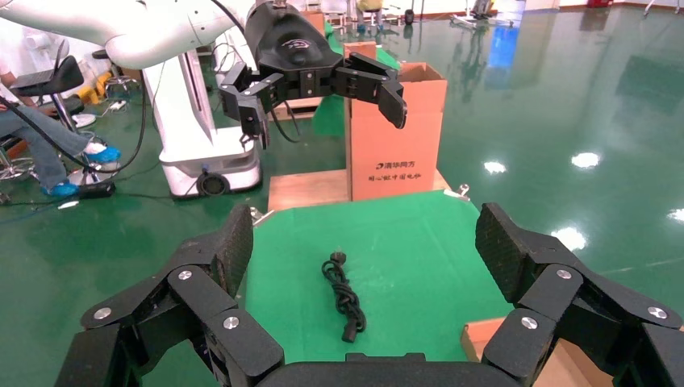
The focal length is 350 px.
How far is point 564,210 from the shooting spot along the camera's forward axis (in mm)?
1793

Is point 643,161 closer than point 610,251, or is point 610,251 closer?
point 610,251

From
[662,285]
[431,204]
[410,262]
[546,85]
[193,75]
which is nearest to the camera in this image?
[410,262]

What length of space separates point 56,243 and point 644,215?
10.059 ft

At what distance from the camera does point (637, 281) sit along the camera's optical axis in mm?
1422

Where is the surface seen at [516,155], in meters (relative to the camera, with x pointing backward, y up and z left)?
(-2.250, 0.272, -1.106)

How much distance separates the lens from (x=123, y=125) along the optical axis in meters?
2.965

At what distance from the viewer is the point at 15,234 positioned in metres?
1.951

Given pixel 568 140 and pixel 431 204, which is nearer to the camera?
pixel 431 204

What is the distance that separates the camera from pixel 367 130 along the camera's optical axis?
4.379 ft

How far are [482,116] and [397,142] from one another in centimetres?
169.4

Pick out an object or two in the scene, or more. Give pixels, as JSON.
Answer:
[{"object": "power cord", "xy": [343, 295]}]

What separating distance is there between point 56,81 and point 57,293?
1285 mm

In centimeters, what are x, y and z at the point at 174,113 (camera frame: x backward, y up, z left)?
(-192.8, 46.4, 93.4)

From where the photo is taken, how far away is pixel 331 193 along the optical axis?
202.3 cm

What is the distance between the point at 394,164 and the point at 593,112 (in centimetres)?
227.2

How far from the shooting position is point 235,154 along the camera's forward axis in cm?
203.5

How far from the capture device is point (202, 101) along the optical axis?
6.513 ft
